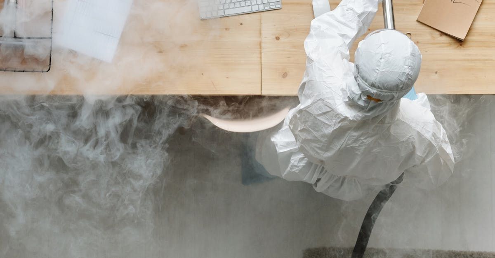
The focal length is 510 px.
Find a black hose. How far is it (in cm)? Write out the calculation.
Position in the image: (373, 216)
Edges: (352, 257), (402, 173)
Size in the image = √((402 − 352)² + (257 − 173)²) = 98 px
Real size ≈ 38.0 cm
Depth = focal length × real size ÷ size in the image = 510 × 38.0 ÷ 98 = 197.8 cm
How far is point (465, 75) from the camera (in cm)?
174.2
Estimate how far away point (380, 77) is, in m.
1.34
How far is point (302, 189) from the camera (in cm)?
211.5
